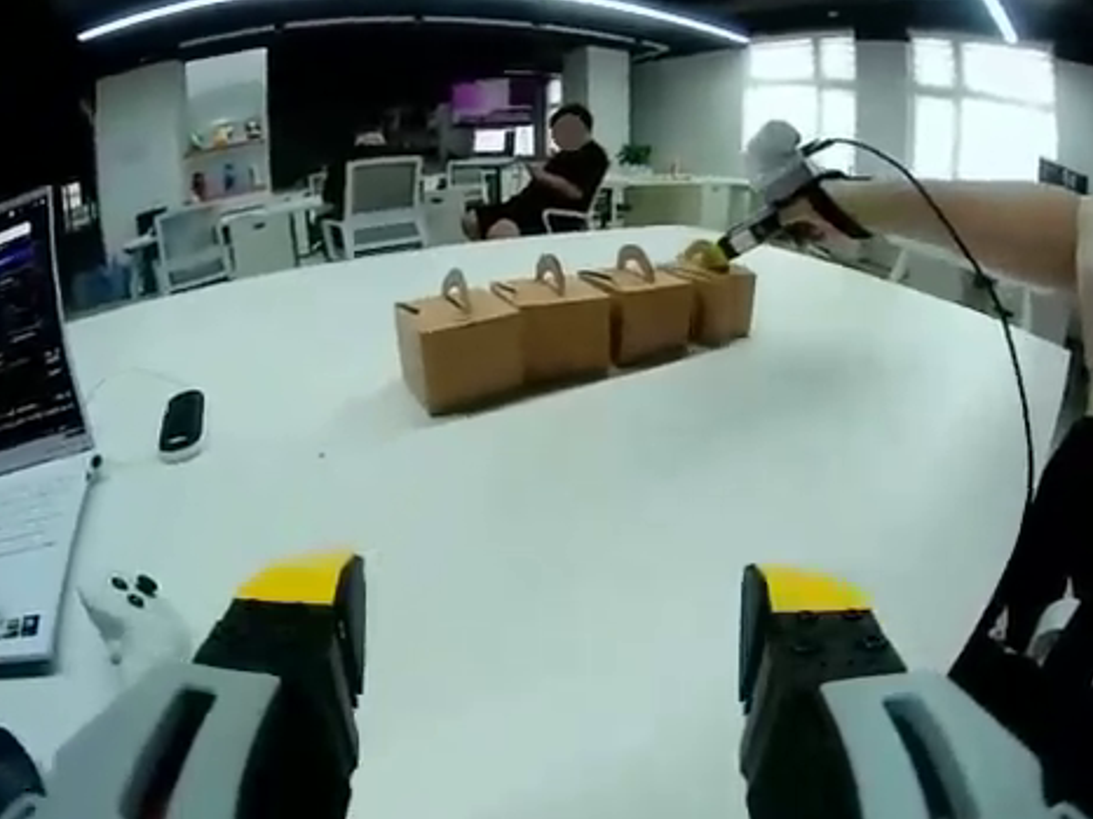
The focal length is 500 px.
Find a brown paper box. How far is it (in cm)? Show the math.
Location: (653, 301)
Edges: (622, 249), (667, 355)
Span in pixels = √((667 − 622)² + (355 − 249)²) = 115 px
Actual span ≈ 12.8 cm
Depth = focal length × actual span ÷ span in pixels = 500 × 12.8 ÷ 115 = 55.7 cm
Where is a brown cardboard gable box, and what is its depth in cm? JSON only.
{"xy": [460, 334], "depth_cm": 41.8}
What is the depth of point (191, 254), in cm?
252.0
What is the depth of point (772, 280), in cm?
86.4
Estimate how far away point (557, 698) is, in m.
0.19
